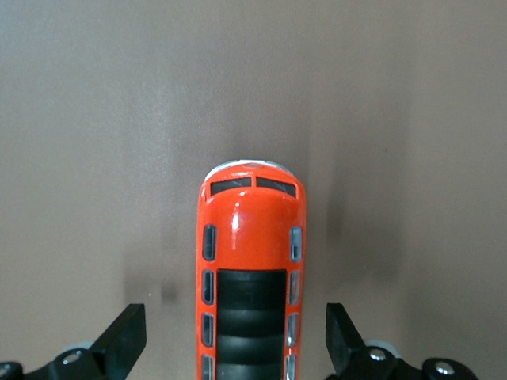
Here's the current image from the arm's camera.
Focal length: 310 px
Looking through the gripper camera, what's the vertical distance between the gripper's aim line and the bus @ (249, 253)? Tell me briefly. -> Roughly 4.2 cm up.
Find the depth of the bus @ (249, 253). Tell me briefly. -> About 12.0 cm.
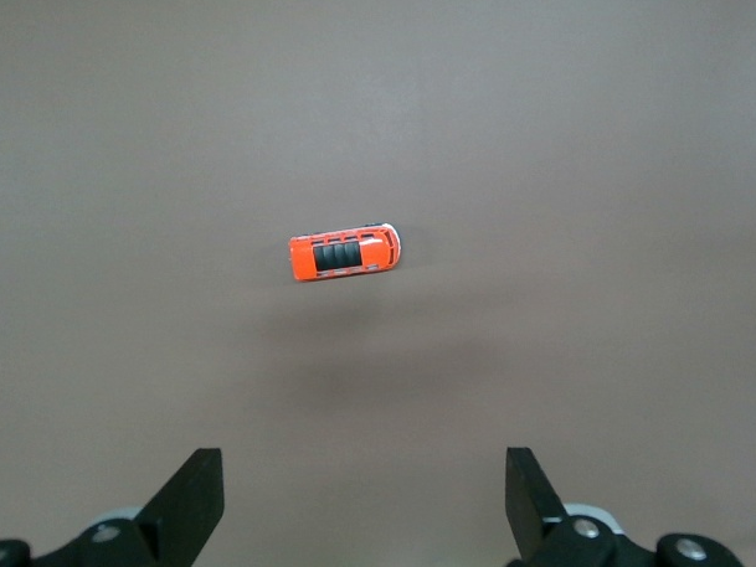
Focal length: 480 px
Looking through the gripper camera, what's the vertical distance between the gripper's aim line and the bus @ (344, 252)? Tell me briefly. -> Roughly 5.5 cm up.
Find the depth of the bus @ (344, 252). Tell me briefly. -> About 52.2 cm.
